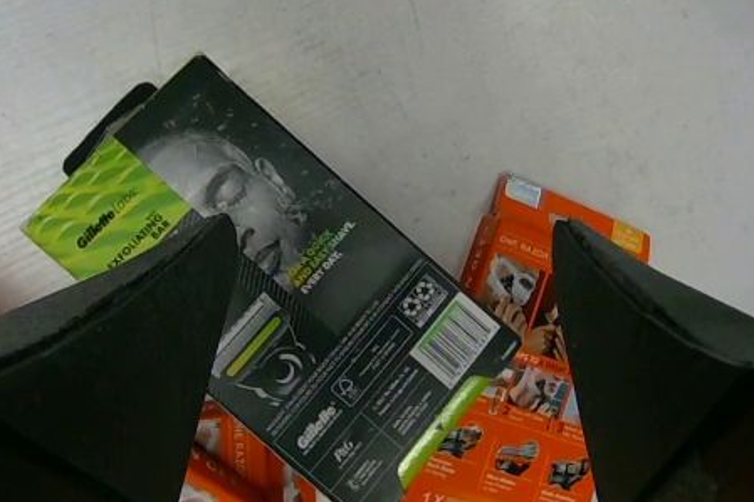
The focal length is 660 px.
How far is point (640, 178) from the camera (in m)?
0.383
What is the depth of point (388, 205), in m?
0.342
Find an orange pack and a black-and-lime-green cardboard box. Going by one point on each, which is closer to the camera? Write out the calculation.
Orange pack: at (509, 481), depth ~ 32.4 cm
Black-and-lime-green cardboard box: at (356, 351), depth ~ 26.1 cm
Depths: 26.1 < 32.4
Closer to the camera: black-and-lime-green cardboard box
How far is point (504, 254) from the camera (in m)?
0.331
